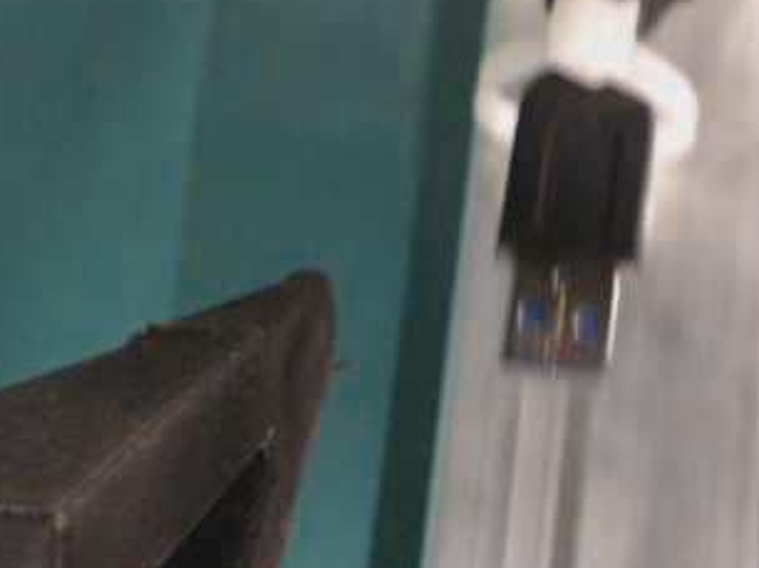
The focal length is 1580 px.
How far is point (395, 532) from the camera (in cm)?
22.1
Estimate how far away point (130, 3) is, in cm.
24.0
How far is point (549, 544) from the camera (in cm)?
20.5
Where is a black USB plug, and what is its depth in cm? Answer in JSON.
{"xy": [584, 140], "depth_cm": 15.2}
